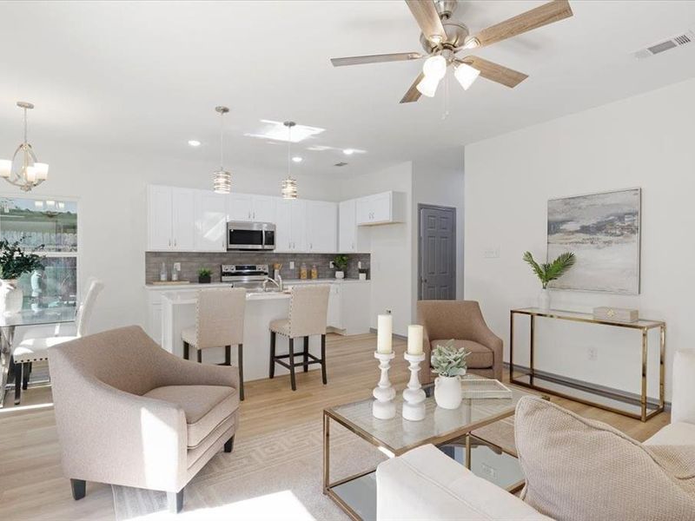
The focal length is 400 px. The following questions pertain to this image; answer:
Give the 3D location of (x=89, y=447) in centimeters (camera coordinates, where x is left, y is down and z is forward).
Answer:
(133, 96, 209)

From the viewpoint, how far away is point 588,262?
3.95 meters

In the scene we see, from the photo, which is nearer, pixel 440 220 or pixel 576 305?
pixel 576 305

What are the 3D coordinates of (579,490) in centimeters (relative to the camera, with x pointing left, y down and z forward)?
(-47, 46, 81)

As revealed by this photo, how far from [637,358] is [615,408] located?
53cm

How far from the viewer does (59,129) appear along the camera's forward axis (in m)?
4.66

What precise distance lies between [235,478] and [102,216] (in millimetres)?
4487

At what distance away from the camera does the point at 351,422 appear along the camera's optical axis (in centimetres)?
211

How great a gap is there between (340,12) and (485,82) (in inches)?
58.6

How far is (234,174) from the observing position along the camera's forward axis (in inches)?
254

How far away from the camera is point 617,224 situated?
12.4 ft

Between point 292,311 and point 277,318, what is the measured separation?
1.64 feet

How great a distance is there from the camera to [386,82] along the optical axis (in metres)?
3.35

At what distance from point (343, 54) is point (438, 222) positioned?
159 inches

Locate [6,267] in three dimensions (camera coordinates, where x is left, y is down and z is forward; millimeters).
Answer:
(3129, 68, 3720)

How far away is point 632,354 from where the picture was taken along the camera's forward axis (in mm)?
3665

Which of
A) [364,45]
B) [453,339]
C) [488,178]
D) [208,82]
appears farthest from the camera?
[488,178]

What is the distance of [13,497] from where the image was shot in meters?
2.23

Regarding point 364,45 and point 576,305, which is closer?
point 364,45

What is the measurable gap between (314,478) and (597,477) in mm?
1979

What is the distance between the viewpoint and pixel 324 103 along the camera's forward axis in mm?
3822

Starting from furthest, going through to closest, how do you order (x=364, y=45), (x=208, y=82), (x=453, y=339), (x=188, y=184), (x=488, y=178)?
(x=188, y=184), (x=488, y=178), (x=453, y=339), (x=208, y=82), (x=364, y=45)

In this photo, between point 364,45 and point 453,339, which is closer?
point 364,45
